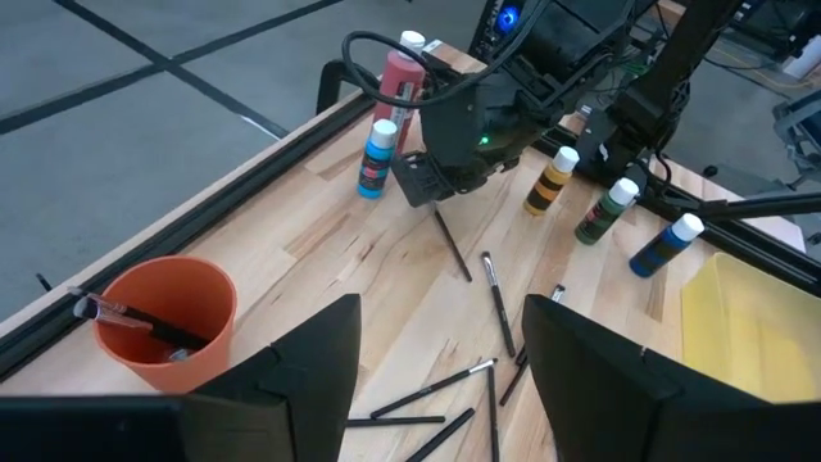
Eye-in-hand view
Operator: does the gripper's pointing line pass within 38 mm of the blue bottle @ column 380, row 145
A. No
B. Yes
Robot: A.
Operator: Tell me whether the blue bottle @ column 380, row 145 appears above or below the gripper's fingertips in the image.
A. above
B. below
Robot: A.
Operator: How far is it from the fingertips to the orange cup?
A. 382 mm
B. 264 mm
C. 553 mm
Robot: B.
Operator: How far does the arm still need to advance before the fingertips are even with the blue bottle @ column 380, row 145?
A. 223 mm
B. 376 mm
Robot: B.
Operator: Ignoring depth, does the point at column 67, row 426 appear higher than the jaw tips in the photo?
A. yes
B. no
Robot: B.
